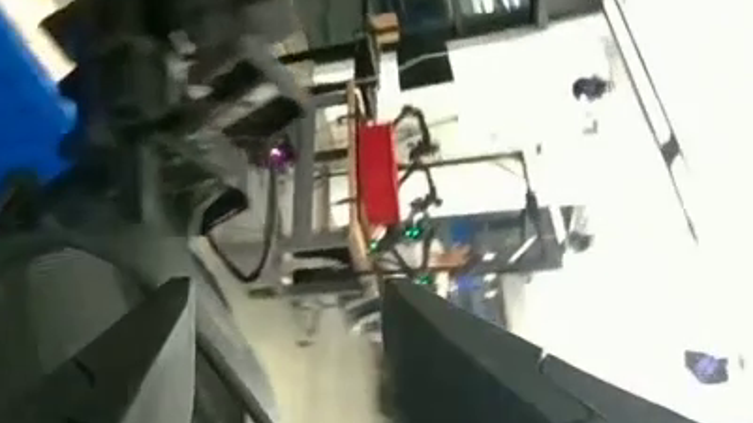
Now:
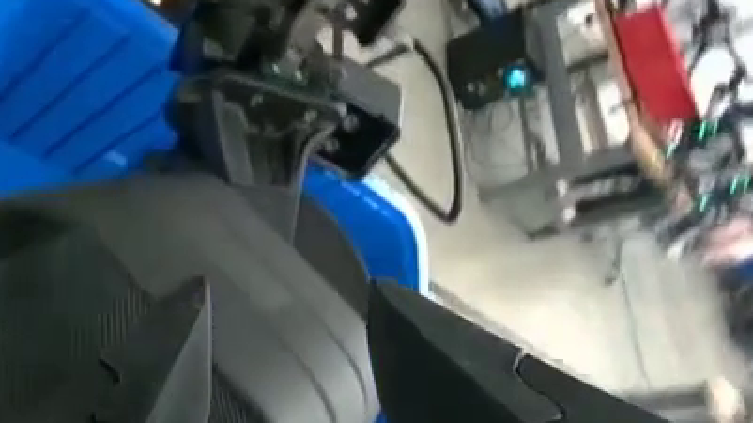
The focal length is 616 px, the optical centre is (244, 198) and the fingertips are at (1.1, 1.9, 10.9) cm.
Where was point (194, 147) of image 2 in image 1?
[100, 185]
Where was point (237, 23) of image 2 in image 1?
[153, 84]
